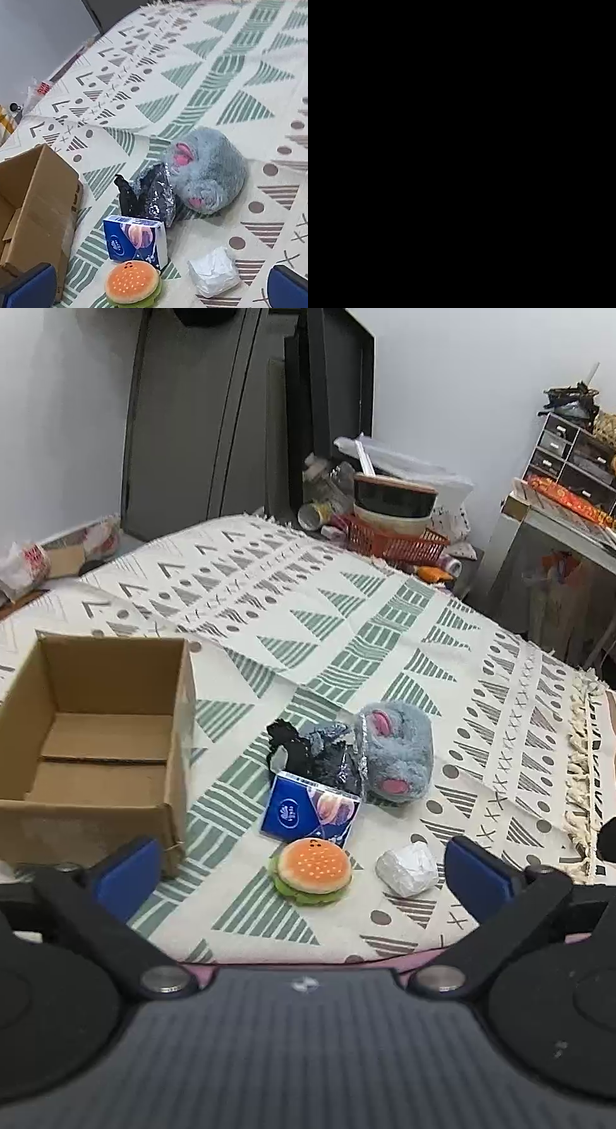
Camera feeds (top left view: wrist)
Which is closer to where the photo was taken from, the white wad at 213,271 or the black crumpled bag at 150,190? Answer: white wad
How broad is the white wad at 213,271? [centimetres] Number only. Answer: 5
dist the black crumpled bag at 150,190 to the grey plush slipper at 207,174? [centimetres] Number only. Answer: 7
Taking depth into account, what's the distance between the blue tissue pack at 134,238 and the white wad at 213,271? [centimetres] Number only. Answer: 10
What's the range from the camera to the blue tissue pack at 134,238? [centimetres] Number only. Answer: 39
